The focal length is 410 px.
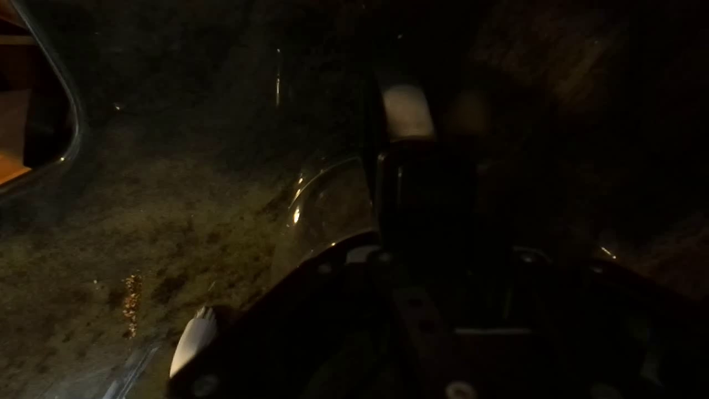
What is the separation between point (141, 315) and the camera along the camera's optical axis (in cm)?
36.9

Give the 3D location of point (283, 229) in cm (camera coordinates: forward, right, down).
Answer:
(34.7, -6.3, 2.4)

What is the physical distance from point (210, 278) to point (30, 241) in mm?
148

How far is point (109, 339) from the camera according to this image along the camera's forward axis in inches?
14.78

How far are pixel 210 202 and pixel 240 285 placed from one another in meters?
0.081

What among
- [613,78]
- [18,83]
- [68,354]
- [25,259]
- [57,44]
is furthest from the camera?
[18,83]

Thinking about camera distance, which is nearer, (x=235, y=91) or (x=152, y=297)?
(x=235, y=91)

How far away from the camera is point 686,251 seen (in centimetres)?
37.1

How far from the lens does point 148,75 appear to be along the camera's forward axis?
0.984 feet

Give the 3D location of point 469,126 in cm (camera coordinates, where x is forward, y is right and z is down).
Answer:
(32.5, 9.0, -6.0)

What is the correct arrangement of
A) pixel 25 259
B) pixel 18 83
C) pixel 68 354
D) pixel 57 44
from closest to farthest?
1. pixel 57 44
2. pixel 25 259
3. pixel 68 354
4. pixel 18 83

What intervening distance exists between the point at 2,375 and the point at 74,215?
191mm

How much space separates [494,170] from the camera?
0.339 metres

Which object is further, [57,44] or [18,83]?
[18,83]

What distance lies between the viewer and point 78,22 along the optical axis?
0.286 metres

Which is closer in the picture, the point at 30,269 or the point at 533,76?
the point at 533,76

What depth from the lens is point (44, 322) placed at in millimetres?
366

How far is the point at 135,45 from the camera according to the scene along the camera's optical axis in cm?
29.3

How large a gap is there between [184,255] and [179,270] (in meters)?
0.016

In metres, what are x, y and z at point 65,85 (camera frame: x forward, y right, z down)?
(0.301, -0.216, -0.086)

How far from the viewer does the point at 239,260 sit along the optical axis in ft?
1.164

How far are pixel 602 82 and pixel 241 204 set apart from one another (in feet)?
0.998

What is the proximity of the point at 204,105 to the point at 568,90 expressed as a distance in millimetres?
282
